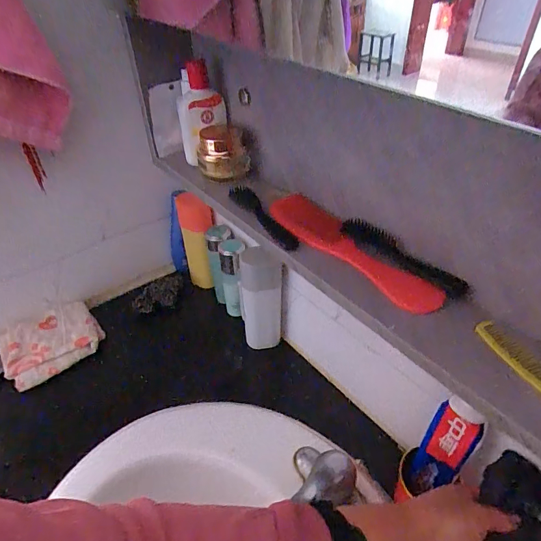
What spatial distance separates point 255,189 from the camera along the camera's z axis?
497mm

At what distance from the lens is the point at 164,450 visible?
21.85 inches

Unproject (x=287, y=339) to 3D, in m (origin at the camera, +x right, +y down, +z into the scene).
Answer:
(0.031, 0.123, 0.711)

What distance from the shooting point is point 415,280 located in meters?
0.358

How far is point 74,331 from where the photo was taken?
2.313ft

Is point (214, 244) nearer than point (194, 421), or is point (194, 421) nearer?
point (194, 421)

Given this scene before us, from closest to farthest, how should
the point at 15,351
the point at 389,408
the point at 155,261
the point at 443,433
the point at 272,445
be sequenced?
the point at 443,433
the point at 272,445
the point at 15,351
the point at 389,408
the point at 155,261

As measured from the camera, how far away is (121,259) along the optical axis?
2.671 feet

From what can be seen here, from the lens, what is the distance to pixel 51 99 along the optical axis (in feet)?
1.819

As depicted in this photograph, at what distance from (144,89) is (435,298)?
1.522ft

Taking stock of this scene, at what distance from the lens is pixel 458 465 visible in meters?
0.441

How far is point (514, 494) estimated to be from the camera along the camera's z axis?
1.210 ft

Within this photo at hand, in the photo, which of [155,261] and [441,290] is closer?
[441,290]

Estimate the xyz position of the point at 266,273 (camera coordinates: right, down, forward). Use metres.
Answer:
(-0.006, 0.004, 0.601)

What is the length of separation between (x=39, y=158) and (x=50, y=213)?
118 mm

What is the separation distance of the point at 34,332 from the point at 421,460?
0.648 metres

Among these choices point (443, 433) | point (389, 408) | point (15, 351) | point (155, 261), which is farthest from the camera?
point (155, 261)

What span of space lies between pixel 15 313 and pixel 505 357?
0.733 metres

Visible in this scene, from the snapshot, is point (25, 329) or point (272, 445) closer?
point (272, 445)

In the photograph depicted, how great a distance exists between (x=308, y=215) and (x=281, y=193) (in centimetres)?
5.1

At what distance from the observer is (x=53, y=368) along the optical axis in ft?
2.177

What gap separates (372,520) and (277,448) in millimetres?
238

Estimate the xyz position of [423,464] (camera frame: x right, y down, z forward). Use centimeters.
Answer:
(18.0, 22.8, 46.9)
